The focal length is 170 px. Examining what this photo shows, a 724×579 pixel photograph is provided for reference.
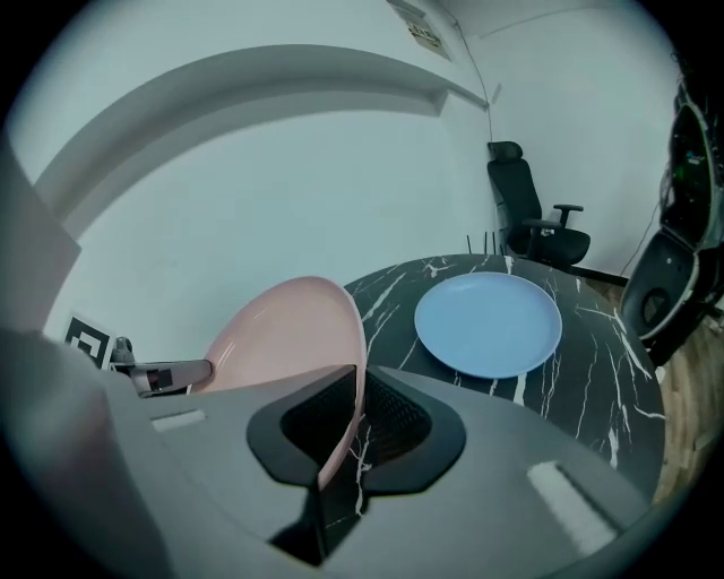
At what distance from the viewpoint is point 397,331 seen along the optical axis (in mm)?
329

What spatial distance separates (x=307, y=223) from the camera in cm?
48.9

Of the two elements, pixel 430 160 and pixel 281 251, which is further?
pixel 430 160

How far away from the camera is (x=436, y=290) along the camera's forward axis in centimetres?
34.5

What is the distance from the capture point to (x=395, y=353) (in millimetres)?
286

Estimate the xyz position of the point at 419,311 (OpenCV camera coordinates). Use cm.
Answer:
(10.2, 5.6, 31.1)

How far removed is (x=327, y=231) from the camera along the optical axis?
0.528 m

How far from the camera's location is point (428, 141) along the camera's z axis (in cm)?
68.4

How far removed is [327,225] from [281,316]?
1.318ft

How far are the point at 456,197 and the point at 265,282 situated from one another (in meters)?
1.064

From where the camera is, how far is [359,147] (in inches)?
20.35

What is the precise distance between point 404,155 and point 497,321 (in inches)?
28.68

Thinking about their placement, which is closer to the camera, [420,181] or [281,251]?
[281,251]

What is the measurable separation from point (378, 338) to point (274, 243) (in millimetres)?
385

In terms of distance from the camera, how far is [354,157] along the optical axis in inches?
20.40

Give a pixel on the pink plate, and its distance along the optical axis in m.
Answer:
(289, 334), 0.176 m

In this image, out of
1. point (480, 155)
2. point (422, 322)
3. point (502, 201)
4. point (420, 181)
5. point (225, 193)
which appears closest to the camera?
point (422, 322)

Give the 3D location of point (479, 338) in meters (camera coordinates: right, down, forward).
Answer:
(0.185, 0.092, 0.238)
